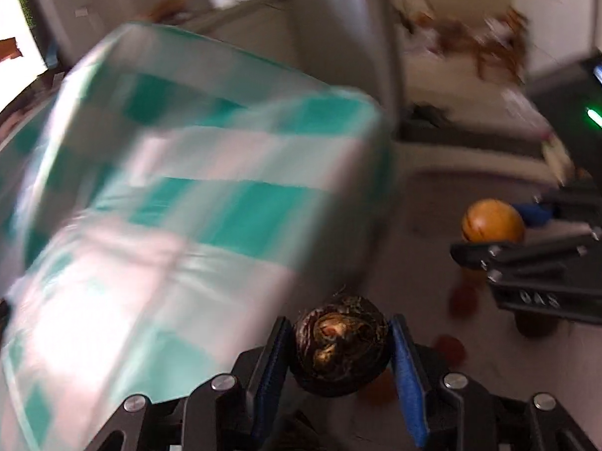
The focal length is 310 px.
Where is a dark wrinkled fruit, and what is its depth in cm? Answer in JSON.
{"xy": [340, 345], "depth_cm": 10.3}
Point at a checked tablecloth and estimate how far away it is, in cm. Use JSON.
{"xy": [169, 201], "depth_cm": 21.6}
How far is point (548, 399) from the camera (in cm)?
6.2
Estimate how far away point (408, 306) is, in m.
0.374
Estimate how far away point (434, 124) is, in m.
1.375
